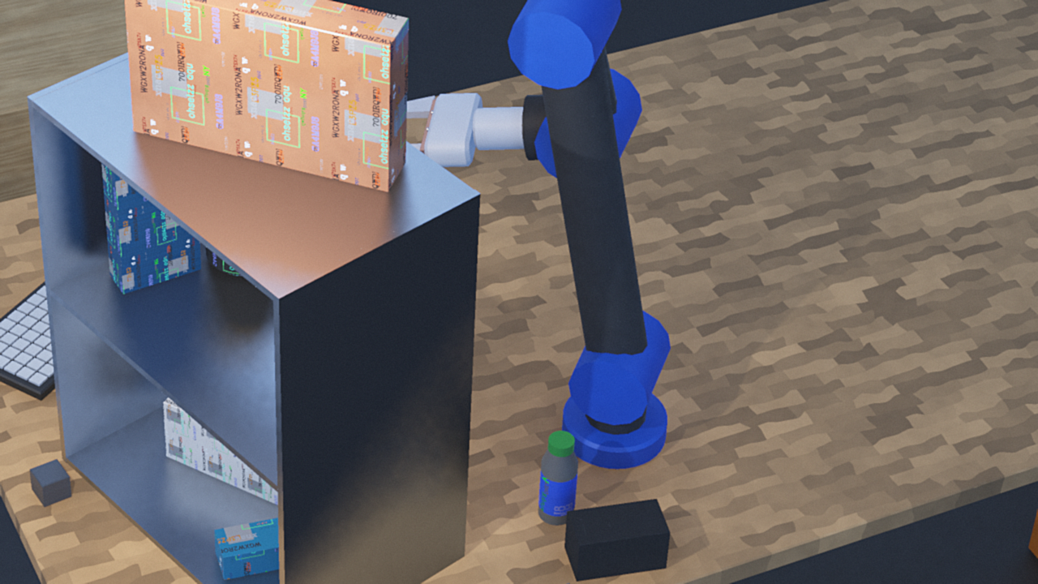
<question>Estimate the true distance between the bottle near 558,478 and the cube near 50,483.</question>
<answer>0.58 metres</answer>
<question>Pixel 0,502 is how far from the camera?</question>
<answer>4.11 metres</answer>
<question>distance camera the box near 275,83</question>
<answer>2.57 metres</answer>
